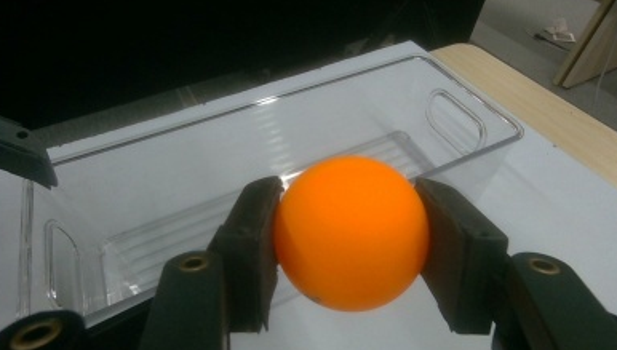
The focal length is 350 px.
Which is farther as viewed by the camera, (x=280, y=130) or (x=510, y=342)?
(x=280, y=130)

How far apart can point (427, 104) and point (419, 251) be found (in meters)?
0.21

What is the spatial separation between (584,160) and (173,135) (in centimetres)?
34.5

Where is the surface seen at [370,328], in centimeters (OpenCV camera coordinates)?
(3.5, 8.8, 19.6)

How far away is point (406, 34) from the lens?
138.8 cm

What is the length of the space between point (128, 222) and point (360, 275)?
0.21m

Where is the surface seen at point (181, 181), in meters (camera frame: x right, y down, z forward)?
(-0.085, 0.004, 0.234)

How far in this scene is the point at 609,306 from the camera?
20.2 cm

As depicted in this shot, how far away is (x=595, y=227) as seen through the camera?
23.7 cm

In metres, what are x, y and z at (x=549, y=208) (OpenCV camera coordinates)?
(0.176, 0.025, 0.249)

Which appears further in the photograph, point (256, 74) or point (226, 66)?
point (256, 74)

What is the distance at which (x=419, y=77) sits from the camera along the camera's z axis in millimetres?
263

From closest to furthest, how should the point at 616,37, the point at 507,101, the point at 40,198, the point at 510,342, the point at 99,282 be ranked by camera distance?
the point at 510,342 < the point at 40,198 < the point at 99,282 < the point at 507,101 < the point at 616,37

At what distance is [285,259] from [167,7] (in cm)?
110.3

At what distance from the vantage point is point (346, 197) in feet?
0.25

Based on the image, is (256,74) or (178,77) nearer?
(178,77)

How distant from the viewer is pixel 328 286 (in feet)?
0.25

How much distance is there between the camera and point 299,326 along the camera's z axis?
0.20 meters

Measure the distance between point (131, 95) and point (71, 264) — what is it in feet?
3.57

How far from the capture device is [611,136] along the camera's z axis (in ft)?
1.09

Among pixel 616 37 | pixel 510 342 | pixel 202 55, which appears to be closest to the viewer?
pixel 510 342

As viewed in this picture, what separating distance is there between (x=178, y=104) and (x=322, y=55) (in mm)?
596

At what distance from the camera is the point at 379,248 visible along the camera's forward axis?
0.244 ft
